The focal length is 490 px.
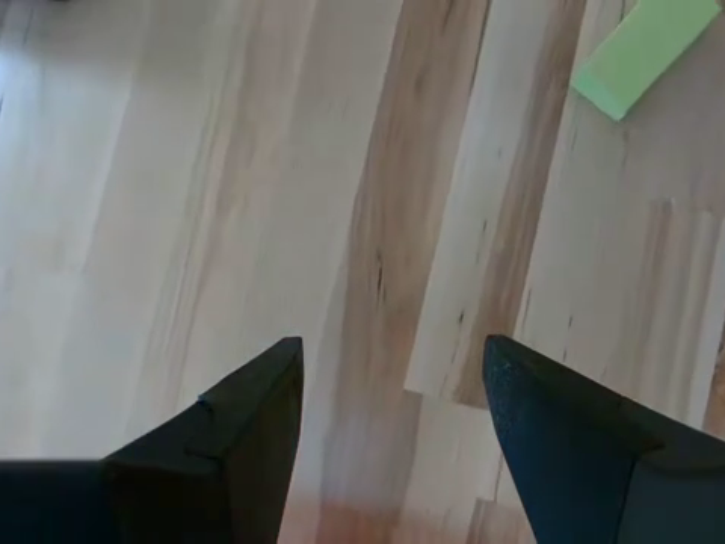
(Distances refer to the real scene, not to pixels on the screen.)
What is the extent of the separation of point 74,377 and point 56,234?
77 mm

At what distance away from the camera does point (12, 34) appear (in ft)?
0.892

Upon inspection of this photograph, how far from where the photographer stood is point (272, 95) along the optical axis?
25.3 centimetres

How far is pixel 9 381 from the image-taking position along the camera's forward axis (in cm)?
25.5

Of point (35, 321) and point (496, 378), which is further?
point (35, 321)

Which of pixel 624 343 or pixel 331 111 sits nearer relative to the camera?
pixel 624 343

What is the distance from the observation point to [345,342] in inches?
9.37

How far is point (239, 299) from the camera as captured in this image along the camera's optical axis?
0.805ft

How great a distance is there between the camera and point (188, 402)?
244mm

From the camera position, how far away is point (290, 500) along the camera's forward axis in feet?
0.768

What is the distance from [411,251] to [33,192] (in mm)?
207

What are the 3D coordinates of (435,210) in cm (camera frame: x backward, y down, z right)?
(-23.8, -3.0, 3.5)

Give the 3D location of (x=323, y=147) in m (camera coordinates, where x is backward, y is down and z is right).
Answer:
(-0.247, -0.063, -0.020)

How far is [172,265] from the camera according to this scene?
0.251m

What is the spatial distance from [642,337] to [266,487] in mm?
205

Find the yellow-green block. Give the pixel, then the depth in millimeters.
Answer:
[644, 55], 220 millimeters

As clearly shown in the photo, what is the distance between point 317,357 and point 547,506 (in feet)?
0.550
